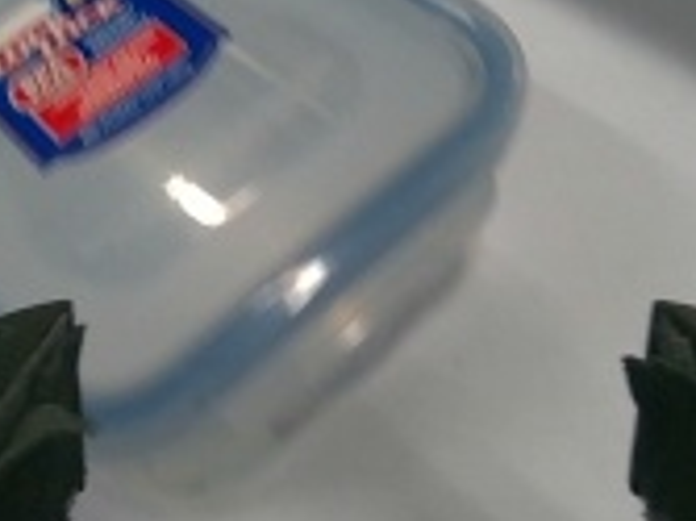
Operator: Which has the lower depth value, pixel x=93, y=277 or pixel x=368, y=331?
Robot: pixel x=93, y=277
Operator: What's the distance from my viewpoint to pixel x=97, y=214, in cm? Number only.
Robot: 13.3
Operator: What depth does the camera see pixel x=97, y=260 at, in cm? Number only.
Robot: 13.1
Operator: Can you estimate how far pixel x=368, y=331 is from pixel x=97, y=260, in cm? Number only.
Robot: 6.0
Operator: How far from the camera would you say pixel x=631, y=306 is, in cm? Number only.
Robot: 17.1
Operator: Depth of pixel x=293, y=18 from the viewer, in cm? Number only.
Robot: 15.0
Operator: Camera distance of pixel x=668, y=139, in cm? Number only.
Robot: 19.0
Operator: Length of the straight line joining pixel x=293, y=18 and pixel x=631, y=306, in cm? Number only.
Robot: 8.0
